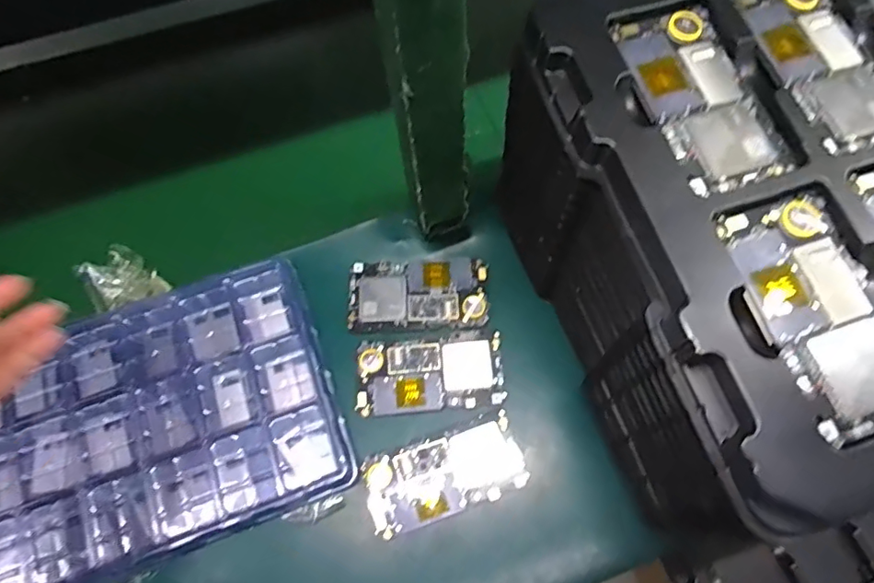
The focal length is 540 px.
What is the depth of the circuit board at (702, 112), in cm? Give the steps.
Edges: (645, 15), (745, 186)
Actual size ≈ 11.6 cm
Size in pixels = √((745 - 645)² + (186 - 15)²) = 198 px
Depth = focal length × actual size / size in pixels = 540 × 11.6 / 198 = 31.6 cm
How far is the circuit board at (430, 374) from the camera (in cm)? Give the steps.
Edges: (357, 380), (502, 365)
Actual size ≈ 12.4 cm
Size in pixels = √((502 - 357)² + (380 - 365)²) = 146 px
Depth = focal length × actual size / size in pixels = 540 × 12.4 / 146 = 45.9 cm
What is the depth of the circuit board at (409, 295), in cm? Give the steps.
Edges: (348, 299), (486, 293)
Actual size ≈ 12.5 cm
Size in pixels = √((486 - 348)² + (299 - 293)²) = 138 px
Depth = focal length × actual size / size in pixels = 540 × 12.5 / 138 = 48.9 cm
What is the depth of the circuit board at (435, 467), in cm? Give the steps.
Edges: (366, 507), (521, 449)
Actual size ≈ 13.3 cm
Size in pixels = √((521 - 366)² + (507 - 449)²) = 165 px
Depth = focal length × actual size / size in pixels = 540 × 13.3 / 165 = 43.5 cm
